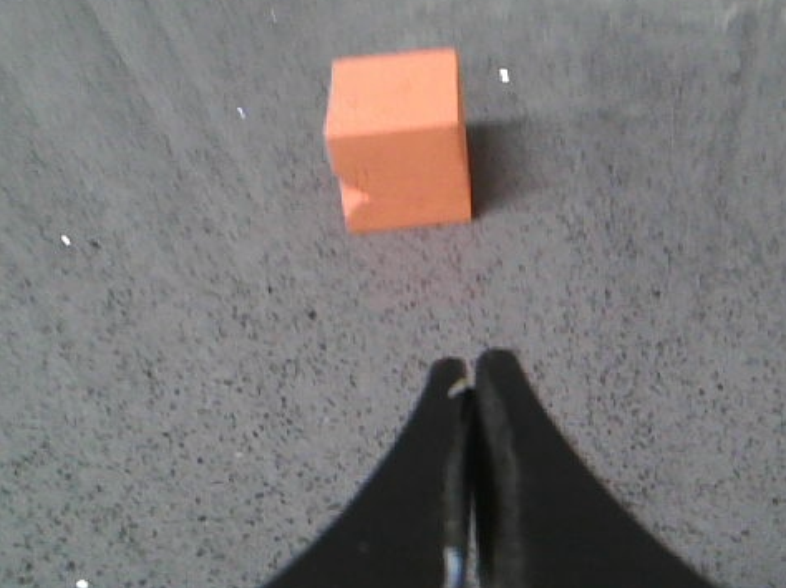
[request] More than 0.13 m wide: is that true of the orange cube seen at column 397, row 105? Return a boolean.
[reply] false
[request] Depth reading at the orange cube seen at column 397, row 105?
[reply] ~0.36 m
